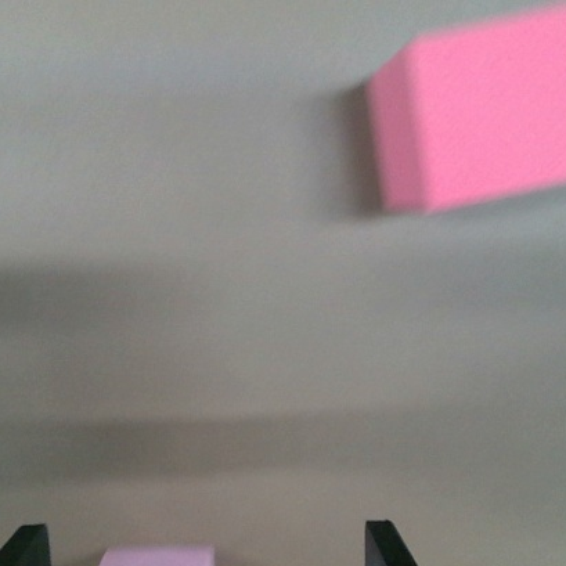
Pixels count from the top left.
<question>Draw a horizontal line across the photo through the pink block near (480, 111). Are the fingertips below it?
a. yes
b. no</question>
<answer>a</answer>
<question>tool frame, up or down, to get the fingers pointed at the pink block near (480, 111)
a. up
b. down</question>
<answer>a</answer>
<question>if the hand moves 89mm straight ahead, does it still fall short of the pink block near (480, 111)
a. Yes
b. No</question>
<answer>b</answer>
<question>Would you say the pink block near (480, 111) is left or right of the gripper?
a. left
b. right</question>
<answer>b</answer>
